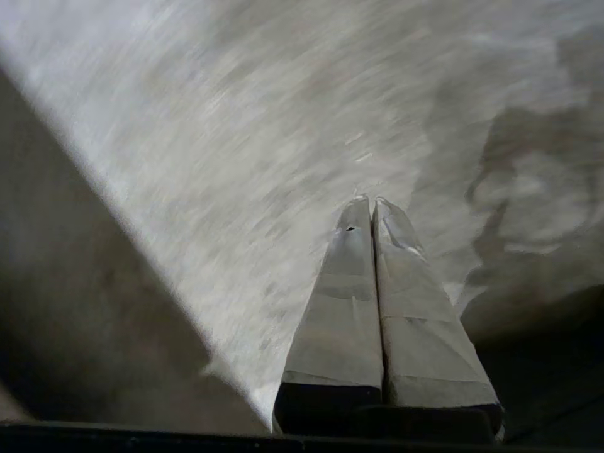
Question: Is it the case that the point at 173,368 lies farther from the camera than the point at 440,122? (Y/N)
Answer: Y

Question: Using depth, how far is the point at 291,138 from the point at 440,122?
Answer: 14.9 cm

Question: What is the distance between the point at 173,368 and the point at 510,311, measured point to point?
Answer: 43.7 cm

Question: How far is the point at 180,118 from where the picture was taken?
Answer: 42.2 cm

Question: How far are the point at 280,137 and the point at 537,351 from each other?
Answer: 36.7 cm

